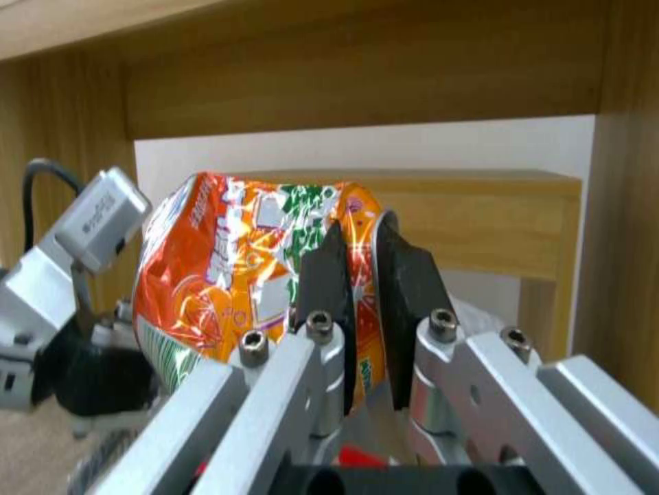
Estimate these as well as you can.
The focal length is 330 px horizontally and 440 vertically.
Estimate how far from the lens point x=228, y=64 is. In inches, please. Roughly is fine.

36

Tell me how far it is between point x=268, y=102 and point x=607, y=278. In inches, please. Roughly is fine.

31

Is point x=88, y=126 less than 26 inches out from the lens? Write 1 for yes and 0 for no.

0

